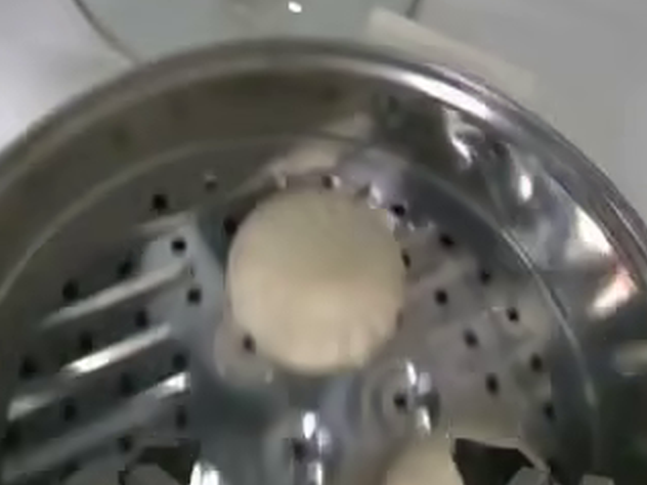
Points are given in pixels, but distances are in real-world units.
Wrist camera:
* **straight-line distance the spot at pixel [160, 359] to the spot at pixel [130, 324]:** 20 mm
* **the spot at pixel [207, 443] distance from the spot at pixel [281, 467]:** 33 mm
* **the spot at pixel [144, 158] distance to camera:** 289 mm
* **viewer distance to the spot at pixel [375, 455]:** 288 mm
